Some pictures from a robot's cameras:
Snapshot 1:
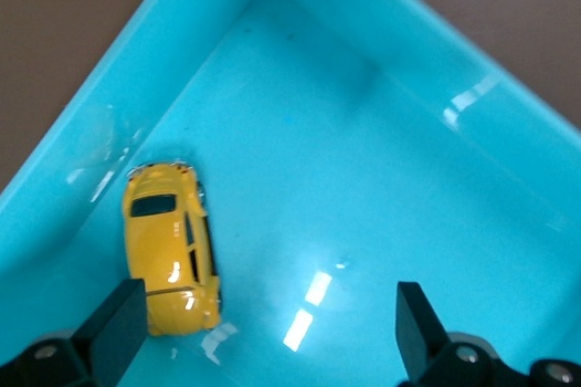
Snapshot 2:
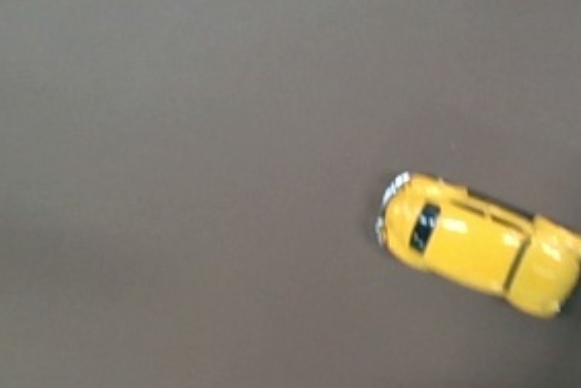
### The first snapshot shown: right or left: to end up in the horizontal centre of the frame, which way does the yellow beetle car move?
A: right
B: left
A

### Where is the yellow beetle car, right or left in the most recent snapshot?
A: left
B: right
B

